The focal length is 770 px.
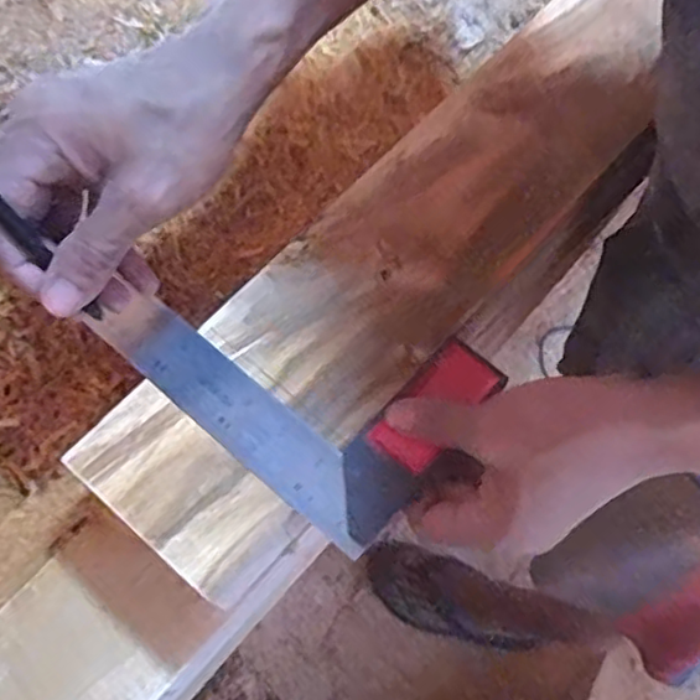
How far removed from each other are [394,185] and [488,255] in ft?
0.240

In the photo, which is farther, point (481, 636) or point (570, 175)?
point (481, 636)

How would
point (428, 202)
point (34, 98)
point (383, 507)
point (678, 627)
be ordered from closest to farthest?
point (34, 98), point (383, 507), point (428, 202), point (678, 627)

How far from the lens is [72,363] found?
1.694ft

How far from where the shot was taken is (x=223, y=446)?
0.411 metres

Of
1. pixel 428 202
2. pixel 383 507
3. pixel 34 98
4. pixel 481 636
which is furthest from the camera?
pixel 481 636

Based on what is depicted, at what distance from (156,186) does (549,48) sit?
1.024 feet

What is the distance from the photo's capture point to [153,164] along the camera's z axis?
332 millimetres

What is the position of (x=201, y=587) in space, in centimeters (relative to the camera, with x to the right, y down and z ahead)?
(-7.2, 11.6, 38.0)

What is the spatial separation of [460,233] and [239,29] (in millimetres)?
179

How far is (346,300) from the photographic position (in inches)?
17.44

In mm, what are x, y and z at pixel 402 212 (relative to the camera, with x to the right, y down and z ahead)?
(32, -82, 463)

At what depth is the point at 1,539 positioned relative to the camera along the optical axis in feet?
1.584

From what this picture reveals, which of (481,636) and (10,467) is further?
(481,636)

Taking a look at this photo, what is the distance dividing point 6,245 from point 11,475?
21.3cm

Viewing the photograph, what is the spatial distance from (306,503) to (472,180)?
0.220 metres

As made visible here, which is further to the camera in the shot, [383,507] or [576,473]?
[383,507]

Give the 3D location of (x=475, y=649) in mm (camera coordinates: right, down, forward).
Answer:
(191, 457, 1160)

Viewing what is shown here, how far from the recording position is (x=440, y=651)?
1.165 meters

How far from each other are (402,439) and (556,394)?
0.089 meters

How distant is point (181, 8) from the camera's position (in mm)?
605

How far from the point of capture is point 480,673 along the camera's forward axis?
1.130 m

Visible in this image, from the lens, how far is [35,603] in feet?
1.579
